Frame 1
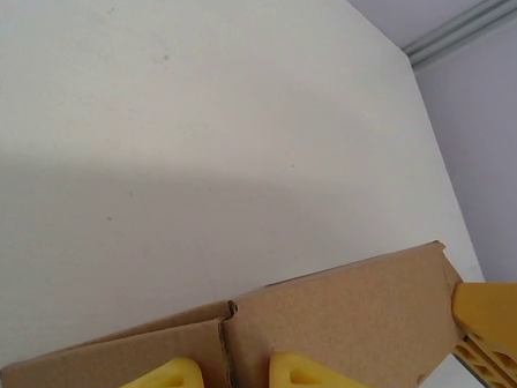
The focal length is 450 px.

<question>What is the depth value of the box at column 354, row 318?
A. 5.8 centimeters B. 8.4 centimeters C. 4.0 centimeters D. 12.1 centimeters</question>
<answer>D</answer>
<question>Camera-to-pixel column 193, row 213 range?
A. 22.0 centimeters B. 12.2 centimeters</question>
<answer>A</answer>
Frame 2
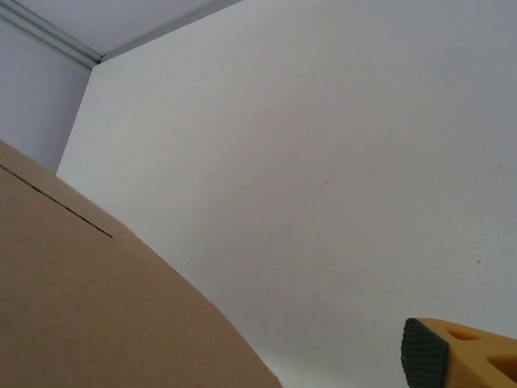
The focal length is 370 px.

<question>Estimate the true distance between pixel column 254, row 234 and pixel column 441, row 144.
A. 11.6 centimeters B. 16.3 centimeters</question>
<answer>B</answer>
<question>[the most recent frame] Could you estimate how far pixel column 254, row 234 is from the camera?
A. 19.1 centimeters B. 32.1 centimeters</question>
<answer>B</answer>
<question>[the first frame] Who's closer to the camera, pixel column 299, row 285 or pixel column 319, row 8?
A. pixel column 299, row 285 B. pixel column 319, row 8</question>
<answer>A</answer>
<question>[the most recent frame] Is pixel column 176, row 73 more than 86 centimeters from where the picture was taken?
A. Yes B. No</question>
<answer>B</answer>
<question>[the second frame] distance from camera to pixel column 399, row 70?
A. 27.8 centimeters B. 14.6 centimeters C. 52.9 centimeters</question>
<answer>A</answer>
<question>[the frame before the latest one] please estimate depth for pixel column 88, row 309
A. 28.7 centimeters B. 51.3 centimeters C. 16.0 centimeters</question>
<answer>C</answer>
